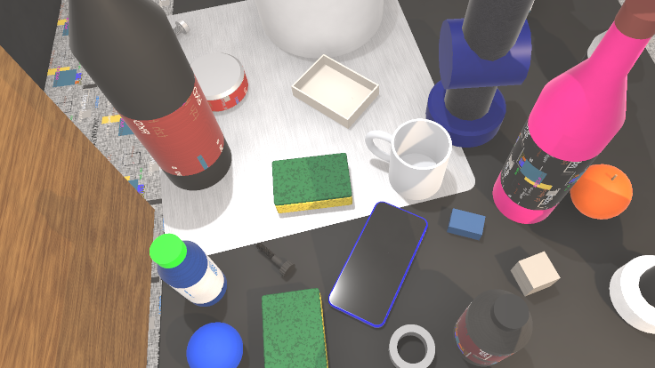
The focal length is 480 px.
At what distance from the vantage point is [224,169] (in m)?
0.626

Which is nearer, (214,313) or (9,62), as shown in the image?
(214,313)

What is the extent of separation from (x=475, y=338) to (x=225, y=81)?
45.8cm

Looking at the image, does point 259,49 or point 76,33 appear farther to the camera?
point 259,49

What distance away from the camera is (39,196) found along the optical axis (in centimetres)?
95.5

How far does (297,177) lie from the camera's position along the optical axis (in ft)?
1.939

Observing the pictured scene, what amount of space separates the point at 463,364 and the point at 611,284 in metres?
0.192

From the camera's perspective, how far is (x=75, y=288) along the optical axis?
3.380ft

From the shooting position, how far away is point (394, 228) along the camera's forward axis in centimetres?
57.2

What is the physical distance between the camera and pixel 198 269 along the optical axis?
1.566ft

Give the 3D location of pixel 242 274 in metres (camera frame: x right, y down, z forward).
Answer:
(-0.100, 0.107, 0.569)

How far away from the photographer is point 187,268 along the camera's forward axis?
467 millimetres

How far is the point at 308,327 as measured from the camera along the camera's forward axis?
505mm

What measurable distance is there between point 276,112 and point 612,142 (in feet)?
1.500

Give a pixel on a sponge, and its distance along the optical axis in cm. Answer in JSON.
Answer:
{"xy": [311, 183], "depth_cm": 58.6}

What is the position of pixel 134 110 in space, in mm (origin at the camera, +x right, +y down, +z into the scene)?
(-187, -72, 476)

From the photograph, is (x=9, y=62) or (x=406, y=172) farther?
(x=9, y=62)

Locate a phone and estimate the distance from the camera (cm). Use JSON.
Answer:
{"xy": [378, 264], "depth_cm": 55.3}

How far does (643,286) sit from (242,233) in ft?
1.483

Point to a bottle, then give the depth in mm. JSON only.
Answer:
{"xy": [188, 269], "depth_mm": 468}
